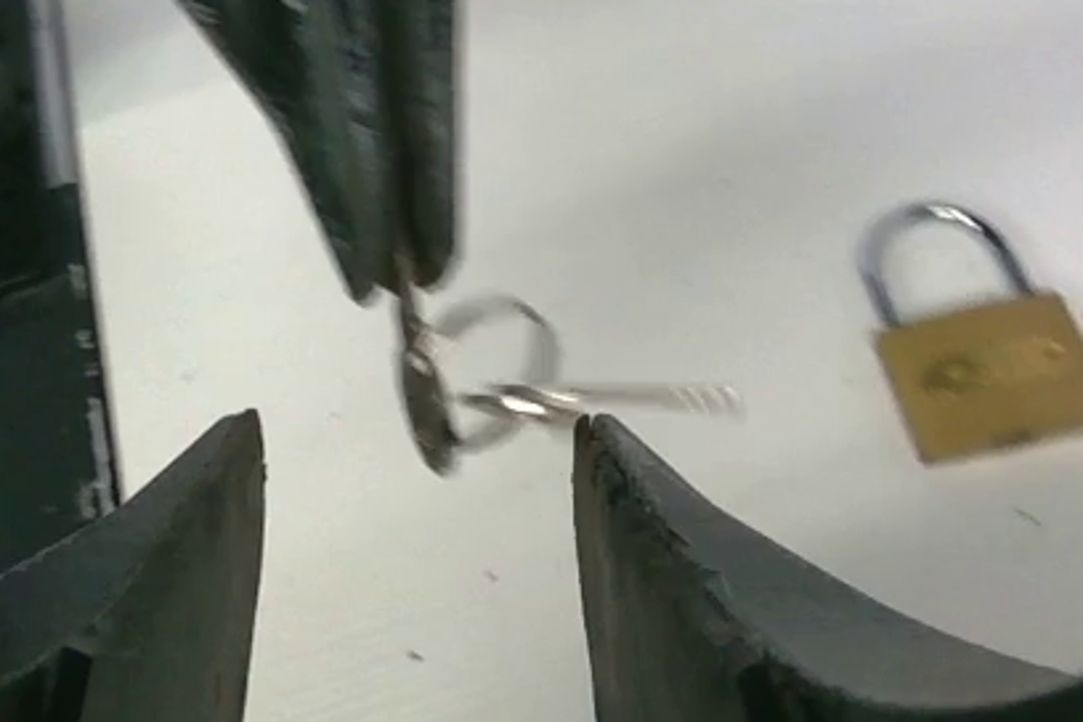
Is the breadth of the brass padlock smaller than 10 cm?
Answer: Yes
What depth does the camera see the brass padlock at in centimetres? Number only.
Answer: 39.5
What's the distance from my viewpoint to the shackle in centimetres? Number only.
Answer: 44.6
